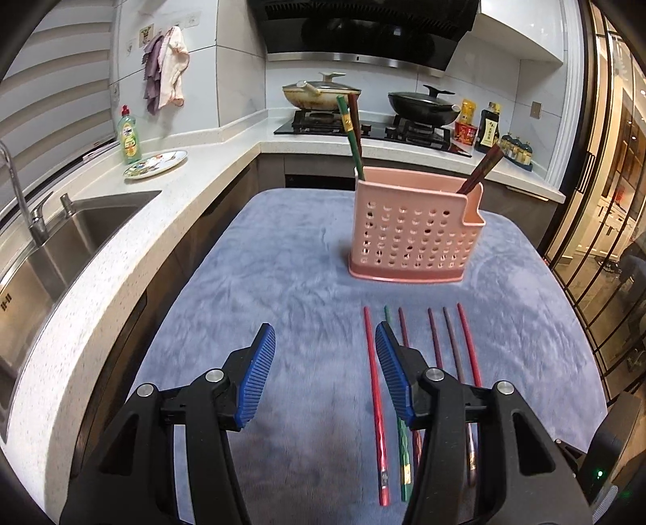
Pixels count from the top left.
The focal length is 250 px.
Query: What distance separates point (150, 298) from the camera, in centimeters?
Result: 30.3
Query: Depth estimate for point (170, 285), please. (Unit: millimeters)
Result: 365
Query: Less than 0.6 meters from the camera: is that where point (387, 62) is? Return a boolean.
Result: false
